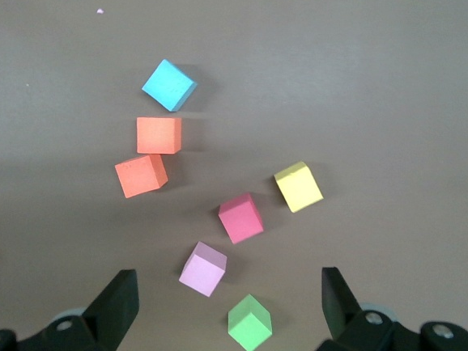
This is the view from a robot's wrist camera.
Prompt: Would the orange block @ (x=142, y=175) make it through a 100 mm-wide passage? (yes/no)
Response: yes

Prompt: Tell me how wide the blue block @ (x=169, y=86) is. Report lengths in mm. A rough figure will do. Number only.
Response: 65

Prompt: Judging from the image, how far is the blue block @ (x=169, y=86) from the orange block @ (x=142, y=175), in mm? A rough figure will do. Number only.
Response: 155

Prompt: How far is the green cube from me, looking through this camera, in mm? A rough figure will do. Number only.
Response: 574

